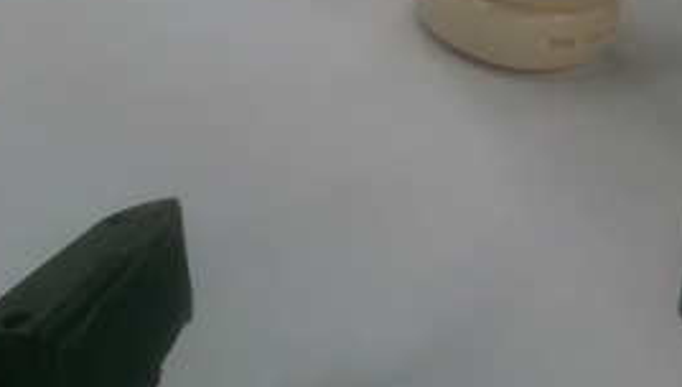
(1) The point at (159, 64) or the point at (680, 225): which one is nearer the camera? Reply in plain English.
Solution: Should be the point at (680, 225).
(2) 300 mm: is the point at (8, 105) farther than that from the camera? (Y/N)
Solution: N
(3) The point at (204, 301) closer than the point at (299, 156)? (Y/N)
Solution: Y
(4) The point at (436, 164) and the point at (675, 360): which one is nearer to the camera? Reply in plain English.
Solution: The point at (675, 360) is closest.
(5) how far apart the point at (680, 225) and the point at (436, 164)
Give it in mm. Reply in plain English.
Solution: That's roughly 94 mm.
